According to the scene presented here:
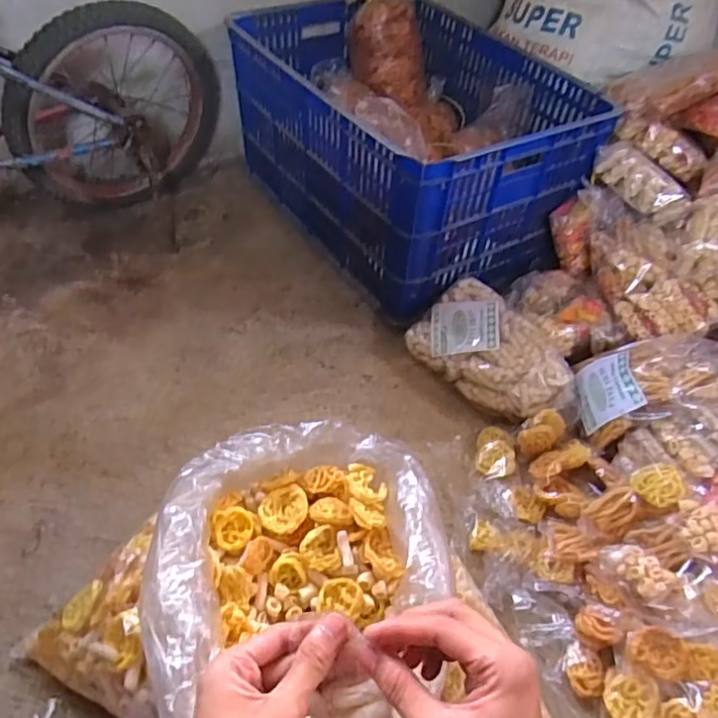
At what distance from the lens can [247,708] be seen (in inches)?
12.83

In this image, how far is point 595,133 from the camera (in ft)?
3.010

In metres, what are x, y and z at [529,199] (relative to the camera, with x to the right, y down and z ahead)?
(0.269, -0.251, 0.940)

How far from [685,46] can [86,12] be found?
979 millimetres

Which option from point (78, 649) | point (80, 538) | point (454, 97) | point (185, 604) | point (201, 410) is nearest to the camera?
point (185, 604)

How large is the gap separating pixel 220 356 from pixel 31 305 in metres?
0.328

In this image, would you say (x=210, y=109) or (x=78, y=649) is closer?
(x=78, y=649)

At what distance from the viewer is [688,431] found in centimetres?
77.7

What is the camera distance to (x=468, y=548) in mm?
752

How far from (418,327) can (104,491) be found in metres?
0.501

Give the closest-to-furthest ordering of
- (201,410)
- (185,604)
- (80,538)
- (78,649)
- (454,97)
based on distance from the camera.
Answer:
(185,604), (78,649), (80,538), (201,410), (454,97)

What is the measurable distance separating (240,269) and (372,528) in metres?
0.601

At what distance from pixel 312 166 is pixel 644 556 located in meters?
0.756

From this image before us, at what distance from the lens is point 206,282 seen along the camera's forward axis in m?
1.037

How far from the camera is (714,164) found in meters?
0.918

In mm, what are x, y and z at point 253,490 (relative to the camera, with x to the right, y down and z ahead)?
(-124, 154, 705)

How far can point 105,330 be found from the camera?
0.955 meters

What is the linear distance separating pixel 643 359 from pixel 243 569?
0.575m

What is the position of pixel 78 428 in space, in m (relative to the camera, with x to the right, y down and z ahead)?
(-0.384, 0.095, 0.829)

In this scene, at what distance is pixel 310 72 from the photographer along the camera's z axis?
3.928 ft

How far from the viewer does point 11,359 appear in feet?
2.948

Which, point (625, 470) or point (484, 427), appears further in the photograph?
point (484, 427)
